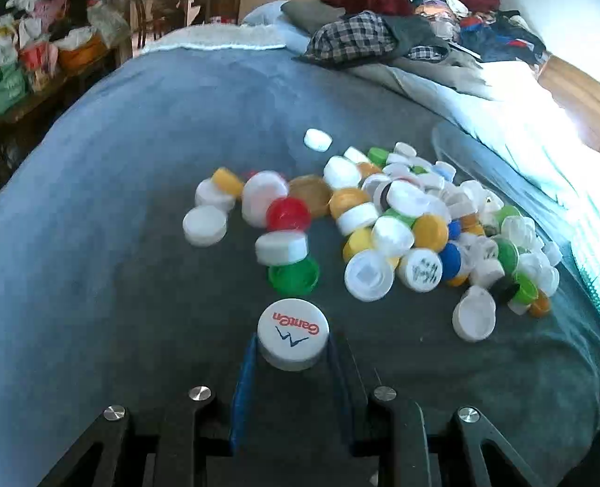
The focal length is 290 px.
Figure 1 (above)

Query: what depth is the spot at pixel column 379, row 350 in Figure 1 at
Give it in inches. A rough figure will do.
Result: Approximately 6 inches
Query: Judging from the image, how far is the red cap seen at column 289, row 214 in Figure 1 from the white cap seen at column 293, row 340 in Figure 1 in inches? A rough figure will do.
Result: Approximately 4 inches
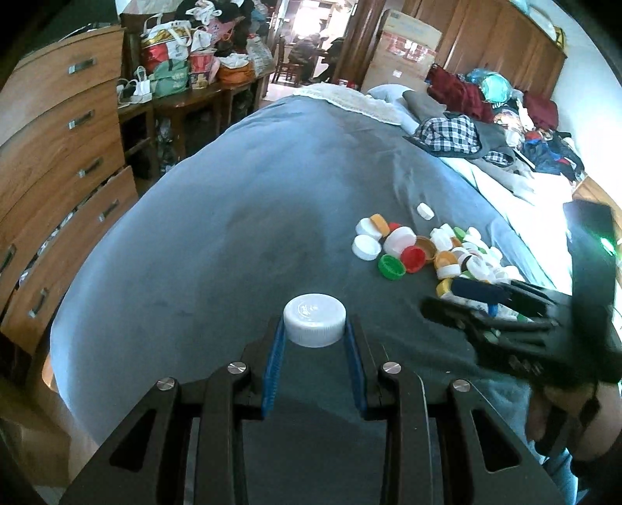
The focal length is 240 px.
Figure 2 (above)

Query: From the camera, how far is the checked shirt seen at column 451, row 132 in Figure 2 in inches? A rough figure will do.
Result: Approximately 24 inches
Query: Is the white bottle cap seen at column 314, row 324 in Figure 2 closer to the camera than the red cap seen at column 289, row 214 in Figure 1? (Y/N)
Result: Y
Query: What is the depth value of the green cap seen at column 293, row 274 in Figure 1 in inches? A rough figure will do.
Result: Approximately 7 inches
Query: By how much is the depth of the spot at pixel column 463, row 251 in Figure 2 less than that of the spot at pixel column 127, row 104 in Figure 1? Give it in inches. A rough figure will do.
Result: 2 inches
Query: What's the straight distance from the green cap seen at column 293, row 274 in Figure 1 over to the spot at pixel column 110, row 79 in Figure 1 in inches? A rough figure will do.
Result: Approximately 21 inches
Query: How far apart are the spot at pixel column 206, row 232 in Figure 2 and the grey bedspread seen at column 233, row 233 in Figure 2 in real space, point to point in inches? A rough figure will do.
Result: Approximately 1 inch
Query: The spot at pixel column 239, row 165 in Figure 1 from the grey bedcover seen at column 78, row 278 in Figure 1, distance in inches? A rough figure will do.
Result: Approximately 7 inches
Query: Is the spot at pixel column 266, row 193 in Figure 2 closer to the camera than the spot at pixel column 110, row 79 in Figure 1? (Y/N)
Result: Y
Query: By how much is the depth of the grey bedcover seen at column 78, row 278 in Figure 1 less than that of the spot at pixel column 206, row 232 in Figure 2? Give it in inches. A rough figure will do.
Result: 3 inches
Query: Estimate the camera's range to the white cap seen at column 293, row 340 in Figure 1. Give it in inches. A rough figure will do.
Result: Approximately 4 inches
